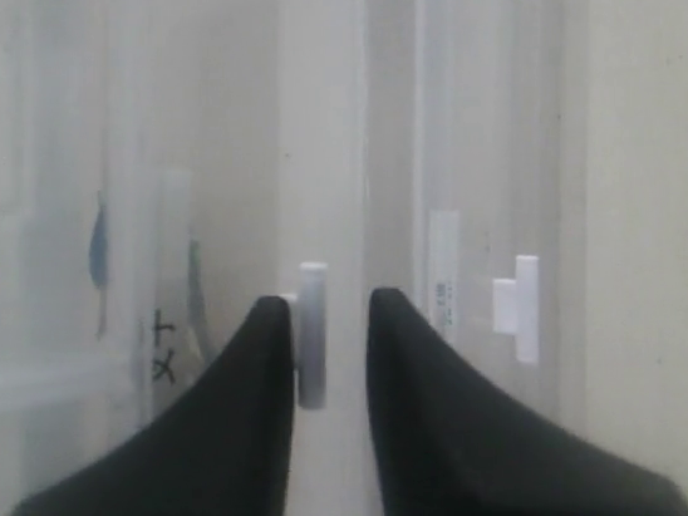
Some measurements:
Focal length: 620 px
1. Give the depth of the surface at x=489, y=220 relative to the camera. Tell me briefly.
Roughly 21.5 centimeters.
2. How far into the scene is the surface at x=259, y=388, counting from the camera? Tell me briefly.
8.9 centimeters from the camera.
3. Which has the lower depth value, the surface at x=589, y=314 or the surface at x=521, y=502? Tell me briefly.
Looks like the surface at x=521, y=502.
4. What is the depth value of the surface at x=634, y=234? Tell me briefly.
It's about 18.2 centimeters away.
5. Quick sanity check: the surface at x=500, y=357 more than 10 centimeters out from the camera? Return a boolean.
true
6. Is the surface at x=612, y=176 less than 8.8 centimeters out from the lens? Return a boolean.
false
